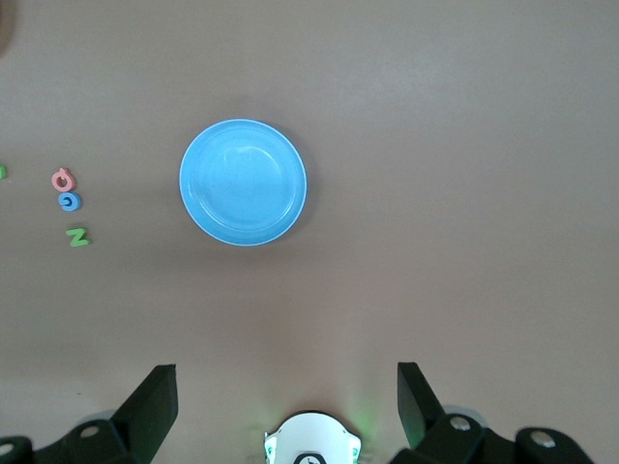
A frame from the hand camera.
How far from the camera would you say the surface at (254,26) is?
About 54.1 centimetres.
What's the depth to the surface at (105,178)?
About 60.8 centimetres.
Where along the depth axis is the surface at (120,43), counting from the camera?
About 55.2 centimetres.
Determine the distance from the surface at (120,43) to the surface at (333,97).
About 32.7 centimetres.
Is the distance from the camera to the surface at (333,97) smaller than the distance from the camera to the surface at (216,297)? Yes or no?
Yes.
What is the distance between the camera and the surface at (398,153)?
About 58.6 centimetres.
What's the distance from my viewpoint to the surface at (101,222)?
About 63.0 centimetres.
